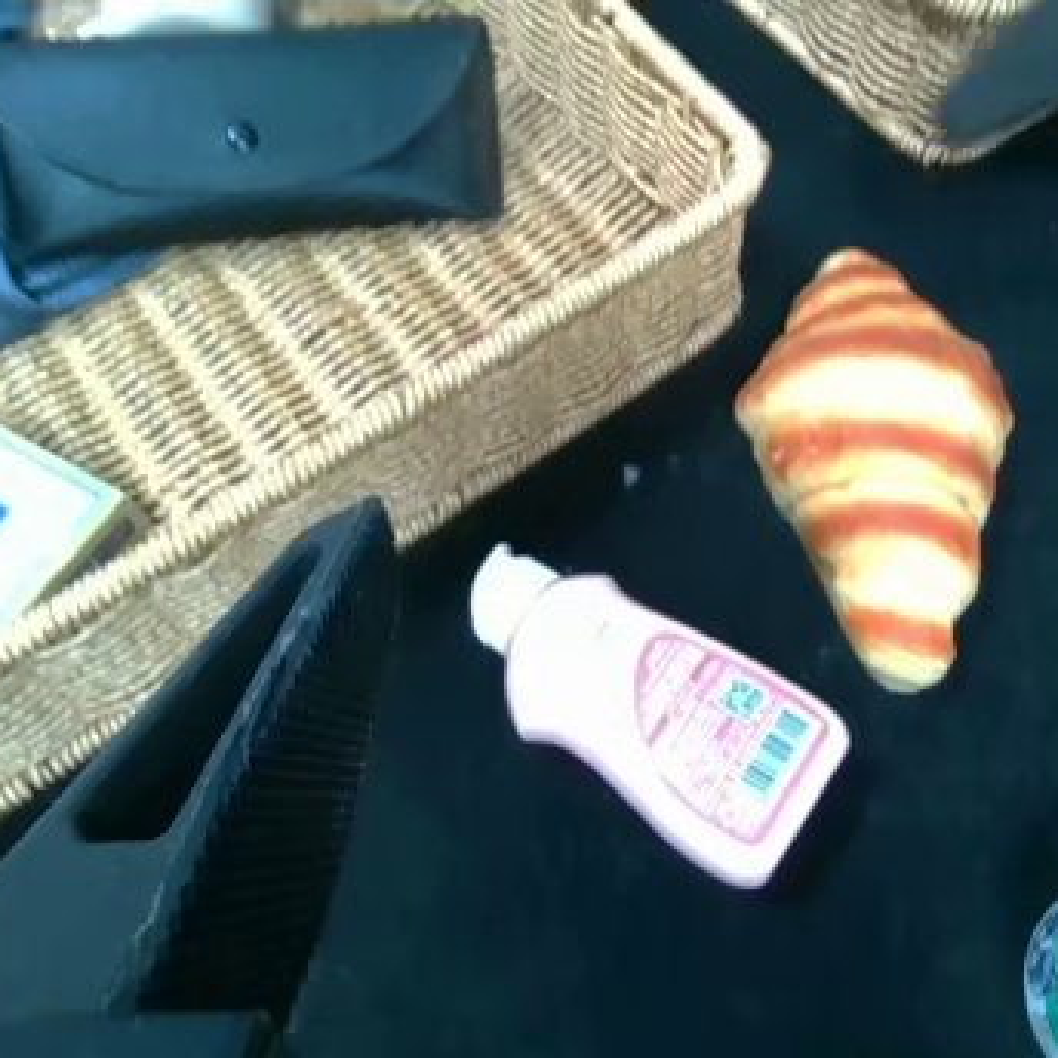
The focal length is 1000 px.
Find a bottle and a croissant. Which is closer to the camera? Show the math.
Bottle: at (705, 736), depth ≈ 26.1 cm
Croissant: at (875, 416), depth ≈ 29.0 cm
Depths: 26.1 < 29.0
Answer: bottle
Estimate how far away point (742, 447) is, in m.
0.334
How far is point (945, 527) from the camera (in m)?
0.285
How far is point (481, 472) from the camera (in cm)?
31.0
